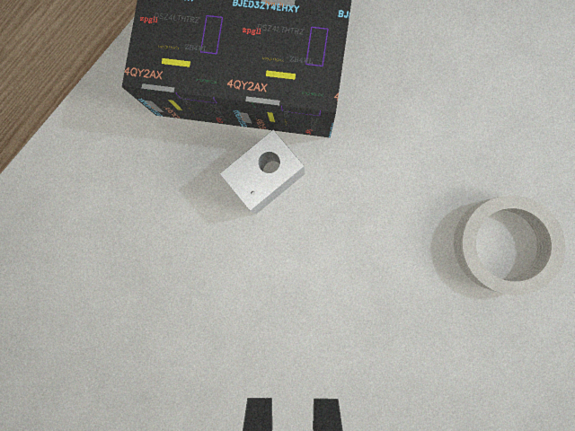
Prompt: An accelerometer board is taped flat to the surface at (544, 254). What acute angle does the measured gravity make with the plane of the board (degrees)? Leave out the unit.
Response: 0

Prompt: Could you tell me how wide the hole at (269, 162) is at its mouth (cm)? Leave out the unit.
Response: 2.3

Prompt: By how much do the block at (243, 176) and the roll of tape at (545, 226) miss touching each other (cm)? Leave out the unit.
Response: 17.9

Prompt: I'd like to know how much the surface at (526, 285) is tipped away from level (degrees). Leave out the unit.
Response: 1

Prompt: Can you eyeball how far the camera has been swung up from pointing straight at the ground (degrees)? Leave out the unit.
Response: 5

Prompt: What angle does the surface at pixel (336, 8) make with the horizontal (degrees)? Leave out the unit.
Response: 0

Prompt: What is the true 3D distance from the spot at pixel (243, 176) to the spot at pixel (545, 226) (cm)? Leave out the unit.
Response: 31.6

